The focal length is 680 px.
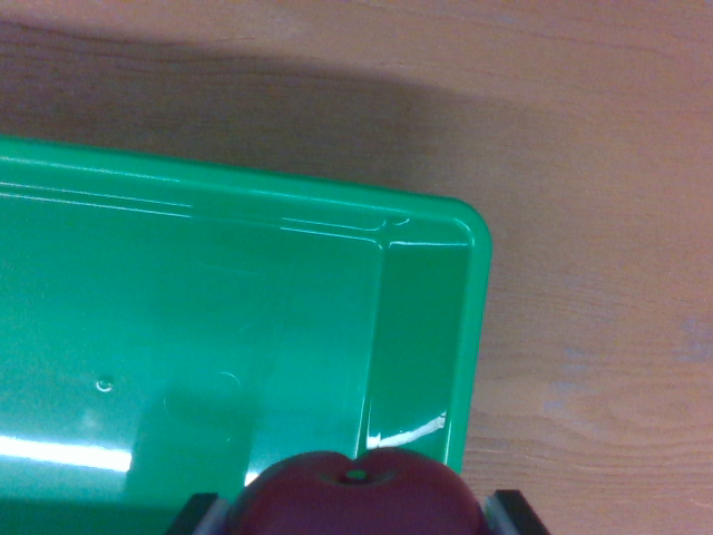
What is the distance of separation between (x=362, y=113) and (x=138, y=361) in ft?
0.710

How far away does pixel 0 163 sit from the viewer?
1.016 ft

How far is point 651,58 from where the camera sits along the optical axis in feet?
1.528

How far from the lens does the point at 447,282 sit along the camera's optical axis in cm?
36.1

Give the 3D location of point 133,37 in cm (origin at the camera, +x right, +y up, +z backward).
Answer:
(-13.8, 14.4, -41.6)

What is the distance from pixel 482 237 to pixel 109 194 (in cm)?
23.0

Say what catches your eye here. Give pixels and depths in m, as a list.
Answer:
- green tray (429,334): 0.380 m
- wooden counter (589,167): 0.472 m
- dark red apple (355,496): 0.123 m

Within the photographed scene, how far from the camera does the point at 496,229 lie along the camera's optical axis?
1.541ft

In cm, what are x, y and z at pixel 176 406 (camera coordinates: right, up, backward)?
(-12.1, -8.6, -45.0)

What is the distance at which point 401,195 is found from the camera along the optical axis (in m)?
0.330

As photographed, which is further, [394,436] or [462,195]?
[462,195]

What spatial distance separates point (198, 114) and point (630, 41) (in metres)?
0.290

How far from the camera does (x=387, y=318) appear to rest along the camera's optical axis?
0.447 m

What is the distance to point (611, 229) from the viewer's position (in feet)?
1.583

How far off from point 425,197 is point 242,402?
207mm

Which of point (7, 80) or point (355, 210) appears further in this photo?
point (7, 80)

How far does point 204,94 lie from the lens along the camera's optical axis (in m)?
0.427
